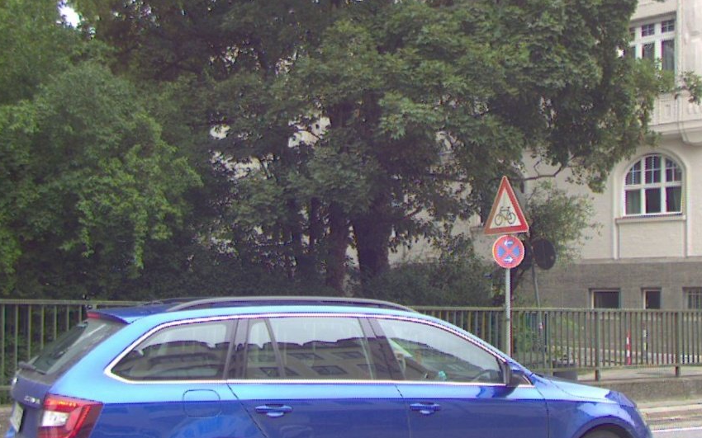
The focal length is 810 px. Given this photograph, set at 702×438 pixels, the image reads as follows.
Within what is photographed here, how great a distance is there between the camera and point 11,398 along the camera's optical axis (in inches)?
157

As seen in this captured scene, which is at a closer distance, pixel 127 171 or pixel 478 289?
pixel 127 171

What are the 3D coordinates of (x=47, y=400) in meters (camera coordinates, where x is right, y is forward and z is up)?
(-1.54, 3.95, -0.88)

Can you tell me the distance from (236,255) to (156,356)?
11321 millimetres

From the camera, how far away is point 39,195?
12690mm

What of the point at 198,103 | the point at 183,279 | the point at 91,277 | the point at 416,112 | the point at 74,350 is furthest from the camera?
the point at 198,103

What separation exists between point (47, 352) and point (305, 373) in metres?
1.46

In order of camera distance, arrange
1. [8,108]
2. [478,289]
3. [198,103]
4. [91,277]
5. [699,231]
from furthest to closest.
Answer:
1. [699,231]
2. [478,289]
3. [198,103]
4. [91,277]
5. [8,108]

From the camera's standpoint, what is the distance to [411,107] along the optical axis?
11681 millimetres

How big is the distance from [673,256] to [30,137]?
19.2 metres

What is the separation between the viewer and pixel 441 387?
5.10 meters

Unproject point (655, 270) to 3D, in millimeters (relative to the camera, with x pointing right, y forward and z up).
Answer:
(9250, 25725, -1578)

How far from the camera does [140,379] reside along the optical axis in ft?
13.9

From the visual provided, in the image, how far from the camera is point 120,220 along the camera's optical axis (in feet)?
45.7

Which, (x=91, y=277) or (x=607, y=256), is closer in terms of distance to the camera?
(x=91, y=277)

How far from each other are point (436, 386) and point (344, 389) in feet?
2.21

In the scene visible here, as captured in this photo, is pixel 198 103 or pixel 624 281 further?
pixel 624 281

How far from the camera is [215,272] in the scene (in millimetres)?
15278

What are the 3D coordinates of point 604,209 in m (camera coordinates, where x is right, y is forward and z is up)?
(8.00, 26.75, 0.25)

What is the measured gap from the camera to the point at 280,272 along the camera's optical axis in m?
16.2

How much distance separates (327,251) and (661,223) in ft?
44.9

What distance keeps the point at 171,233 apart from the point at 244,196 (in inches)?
82.0

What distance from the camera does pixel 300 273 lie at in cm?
1639
